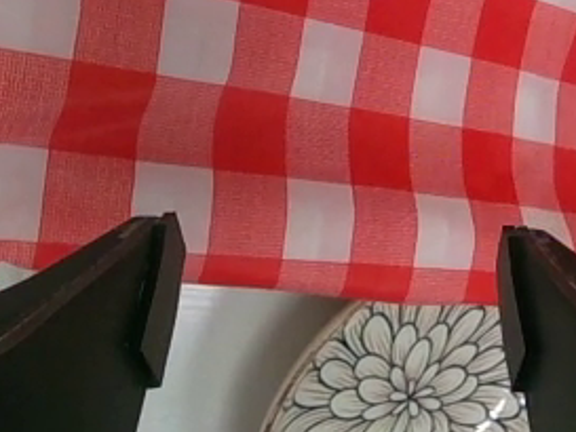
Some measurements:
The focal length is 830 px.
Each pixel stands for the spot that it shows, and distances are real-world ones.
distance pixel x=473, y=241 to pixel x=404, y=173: 0.04 metres
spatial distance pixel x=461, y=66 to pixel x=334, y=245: 0.10 metres
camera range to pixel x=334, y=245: 0.32 metres
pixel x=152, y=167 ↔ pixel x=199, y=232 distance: 0.03 metres
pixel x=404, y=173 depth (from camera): 0.34 metres
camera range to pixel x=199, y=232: 0.31 metres
